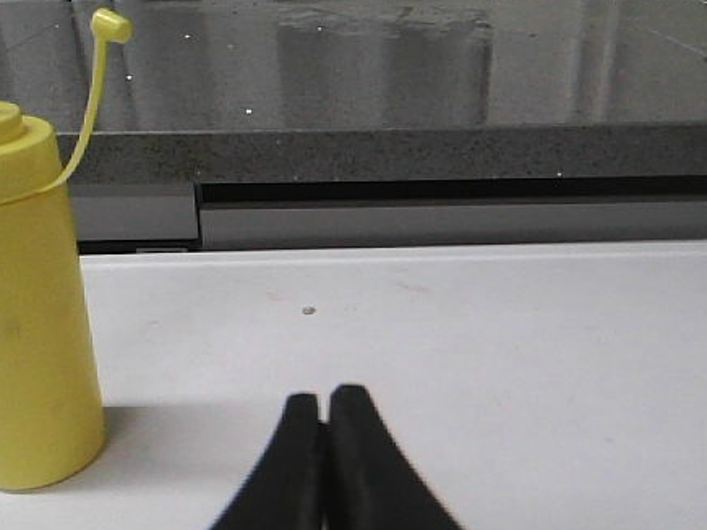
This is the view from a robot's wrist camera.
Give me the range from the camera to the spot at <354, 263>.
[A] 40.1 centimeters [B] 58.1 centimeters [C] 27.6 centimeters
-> B
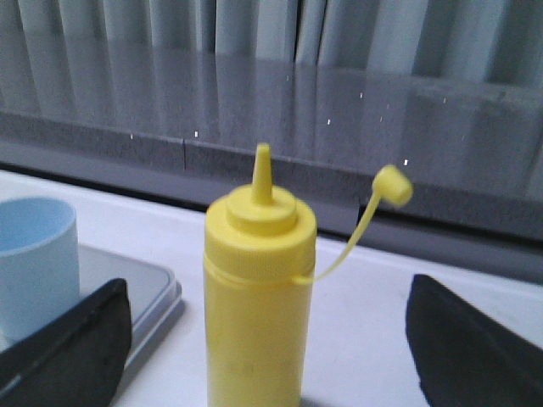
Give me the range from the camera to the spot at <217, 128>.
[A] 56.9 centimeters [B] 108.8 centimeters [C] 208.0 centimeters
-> A
